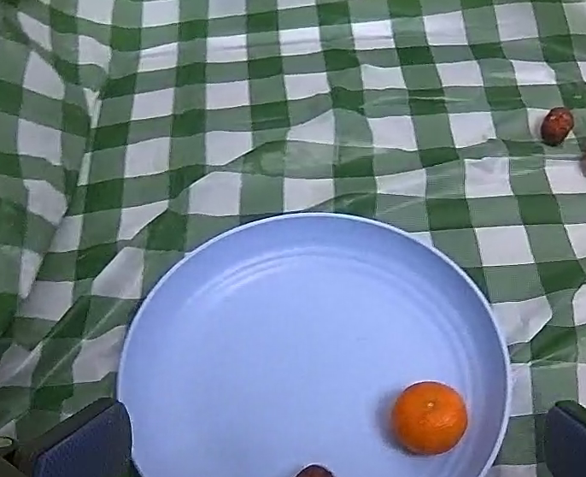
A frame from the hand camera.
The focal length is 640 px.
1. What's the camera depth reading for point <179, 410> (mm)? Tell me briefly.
Approximately 315 mm.
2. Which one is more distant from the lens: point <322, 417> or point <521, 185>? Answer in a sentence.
Point <521, 185> lies farther out.
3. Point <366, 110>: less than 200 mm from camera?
no
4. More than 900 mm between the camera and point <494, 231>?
no
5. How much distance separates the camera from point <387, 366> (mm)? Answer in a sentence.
I'd estimate 327 mm.
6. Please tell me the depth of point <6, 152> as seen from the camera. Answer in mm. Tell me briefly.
Maybe 375 mm.
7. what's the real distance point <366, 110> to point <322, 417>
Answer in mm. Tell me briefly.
Around 235 mm.
